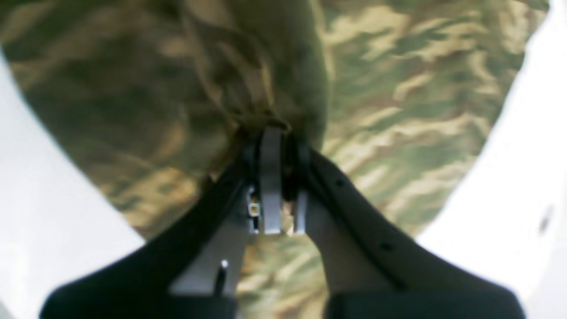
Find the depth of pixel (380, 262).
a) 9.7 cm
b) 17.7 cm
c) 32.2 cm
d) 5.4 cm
d)
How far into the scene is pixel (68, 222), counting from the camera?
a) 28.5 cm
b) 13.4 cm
b)
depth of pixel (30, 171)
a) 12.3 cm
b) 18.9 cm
a)
